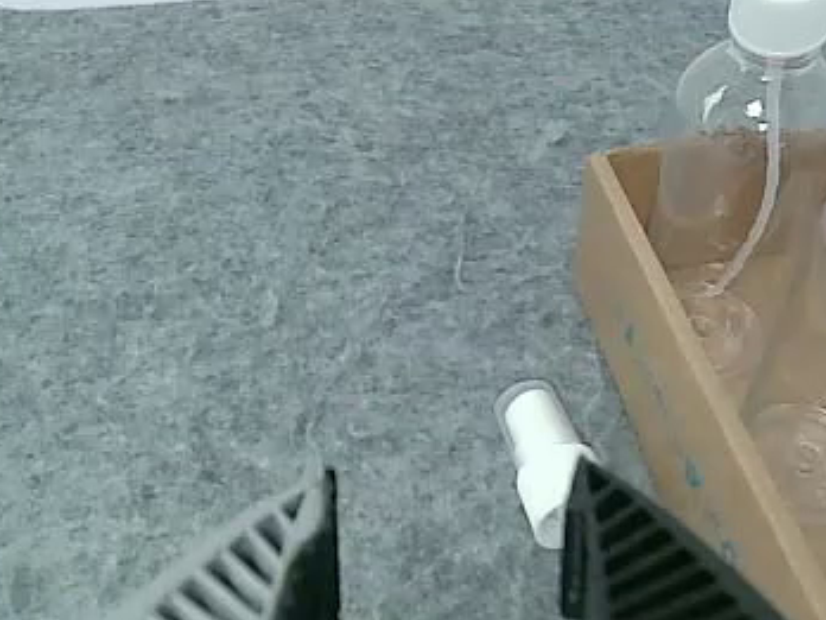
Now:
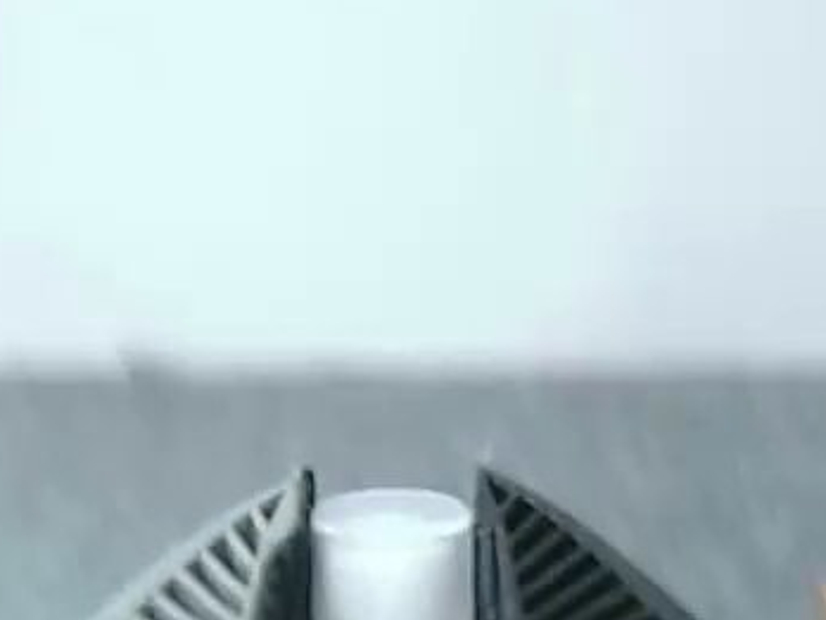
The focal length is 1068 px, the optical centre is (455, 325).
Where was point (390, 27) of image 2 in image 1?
out of view
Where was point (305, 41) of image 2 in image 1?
out of view
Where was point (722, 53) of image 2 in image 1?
out of view
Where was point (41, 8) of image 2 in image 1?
out of view
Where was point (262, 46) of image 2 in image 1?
out of view
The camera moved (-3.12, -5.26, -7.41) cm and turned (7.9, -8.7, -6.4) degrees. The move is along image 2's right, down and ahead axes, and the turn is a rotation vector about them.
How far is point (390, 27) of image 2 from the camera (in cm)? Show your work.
Same point in image 1: out of view, so can't triangulate
Depth by eye ≈ 55.6 cm
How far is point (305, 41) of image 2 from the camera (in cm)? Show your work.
Same point in image 1: out of view, so can't triangulate
Depth by eye ≈ 56.3 cm
